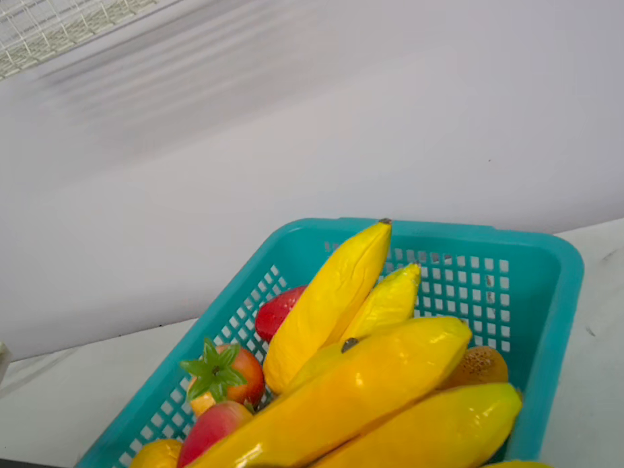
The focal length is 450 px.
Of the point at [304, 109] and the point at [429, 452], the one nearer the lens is the point at [429, 452].
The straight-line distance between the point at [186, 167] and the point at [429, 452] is 37 centimetres.
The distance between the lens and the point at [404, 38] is 40 centimetres.
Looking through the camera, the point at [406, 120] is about 44 centimetres away.
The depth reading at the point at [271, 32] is 41 centimetres.
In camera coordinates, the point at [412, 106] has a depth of 43 centimetres.
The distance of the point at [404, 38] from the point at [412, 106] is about 6 centimetres.
